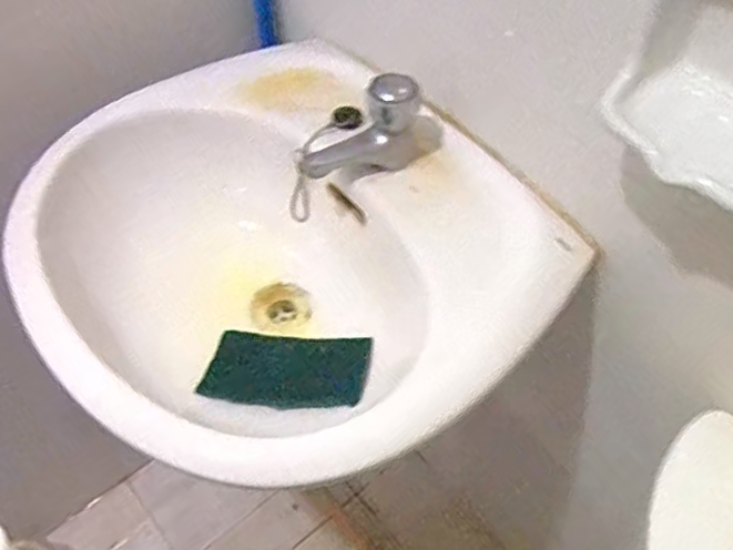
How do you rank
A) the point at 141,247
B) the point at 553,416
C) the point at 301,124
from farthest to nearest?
the point at 553,416, the point at 301,124, the point at 141,247

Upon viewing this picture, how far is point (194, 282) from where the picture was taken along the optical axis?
2.109 ft

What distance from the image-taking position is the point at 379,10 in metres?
0.718

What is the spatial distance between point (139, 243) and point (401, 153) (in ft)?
0.847

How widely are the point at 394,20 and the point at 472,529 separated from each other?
0.865m

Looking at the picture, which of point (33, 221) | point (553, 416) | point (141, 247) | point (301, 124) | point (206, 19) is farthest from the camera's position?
point (553, 416)

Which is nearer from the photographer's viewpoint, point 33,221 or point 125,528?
point 33,221

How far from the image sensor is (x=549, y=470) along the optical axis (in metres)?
1.182

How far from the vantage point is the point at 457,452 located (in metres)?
1.217

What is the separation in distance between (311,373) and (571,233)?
25.9 cm

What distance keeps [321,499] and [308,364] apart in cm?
70.9

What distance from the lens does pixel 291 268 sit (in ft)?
2.218

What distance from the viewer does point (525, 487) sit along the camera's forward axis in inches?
46.18

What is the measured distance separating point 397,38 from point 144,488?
37.50 inches

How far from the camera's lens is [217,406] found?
57.8cm

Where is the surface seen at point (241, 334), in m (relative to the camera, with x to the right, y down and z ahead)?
(-0.118, 0.056, 0.630)

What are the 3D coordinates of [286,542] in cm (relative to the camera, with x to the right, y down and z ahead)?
(-14.4, 48.3, 120.3)

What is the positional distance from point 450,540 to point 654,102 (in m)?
0.960

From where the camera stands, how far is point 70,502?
124.1 centimetres

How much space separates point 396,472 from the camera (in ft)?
4.028

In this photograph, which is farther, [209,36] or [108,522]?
[108,522]

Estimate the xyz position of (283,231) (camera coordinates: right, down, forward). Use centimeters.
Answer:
(-8.5, -4.5, 68.1)

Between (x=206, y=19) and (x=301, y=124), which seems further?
(x=206, y=19)
